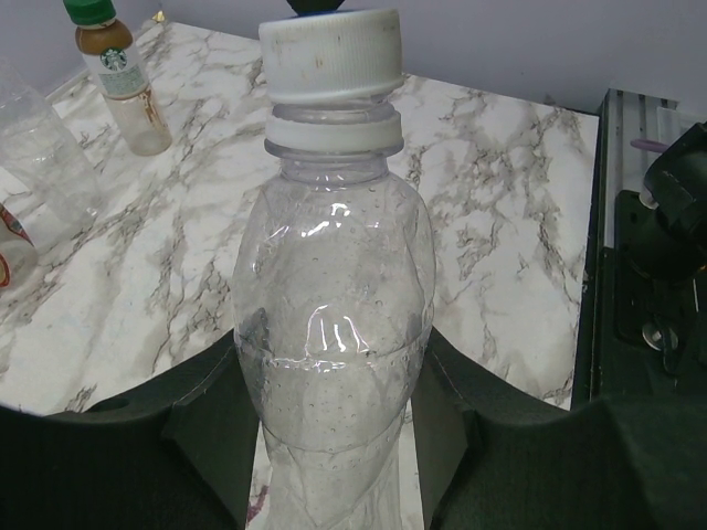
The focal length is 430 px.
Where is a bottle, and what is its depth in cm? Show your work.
Location: (104, 39)
Endpoints: (96, 83), (142, 63)
Apparent size = sqrt((142 - 96)**2 + (83 - 63)**2) = 50 px
Actual size ~ 5.1 cm
Depth = focal length * actual size / apparent size = 430 * 5.1 / 50 = 43.9 cm
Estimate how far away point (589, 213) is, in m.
0.49
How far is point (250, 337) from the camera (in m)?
0.10
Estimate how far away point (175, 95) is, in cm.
60.0
